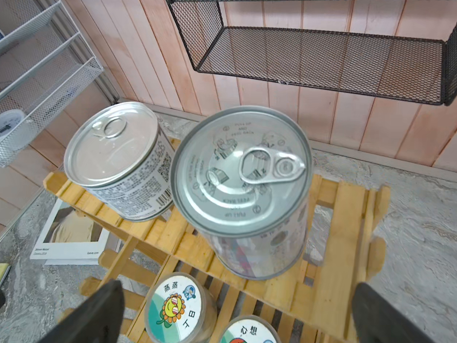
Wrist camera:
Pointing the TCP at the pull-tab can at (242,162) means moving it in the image up.
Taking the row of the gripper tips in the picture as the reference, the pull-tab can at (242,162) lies above it.
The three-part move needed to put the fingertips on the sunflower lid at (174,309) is 9 centimeters to the left, 24 centimeters down and 15 centimeters forward.
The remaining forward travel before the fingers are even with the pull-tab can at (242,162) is 5 centimeters.
